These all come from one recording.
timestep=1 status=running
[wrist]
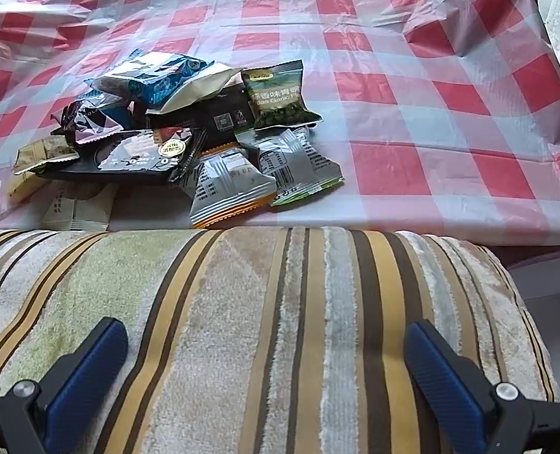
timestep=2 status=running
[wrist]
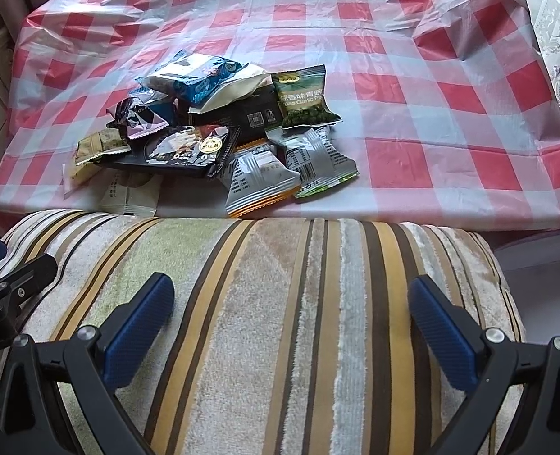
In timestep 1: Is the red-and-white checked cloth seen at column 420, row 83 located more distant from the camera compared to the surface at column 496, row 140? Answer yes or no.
yes
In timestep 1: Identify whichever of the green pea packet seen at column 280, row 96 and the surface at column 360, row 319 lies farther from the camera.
Looks like the green pea packet seen at column 280, row 96.
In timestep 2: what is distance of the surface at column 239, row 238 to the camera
6.0 in.
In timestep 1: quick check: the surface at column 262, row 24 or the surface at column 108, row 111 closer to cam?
The surface at column 108, row 111 is closer to the camera.
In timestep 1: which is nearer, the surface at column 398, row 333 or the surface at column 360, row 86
The surface at column 398, row 333 is nearer the lens.
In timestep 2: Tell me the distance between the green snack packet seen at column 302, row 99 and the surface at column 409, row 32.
It comes to 10.8 in.
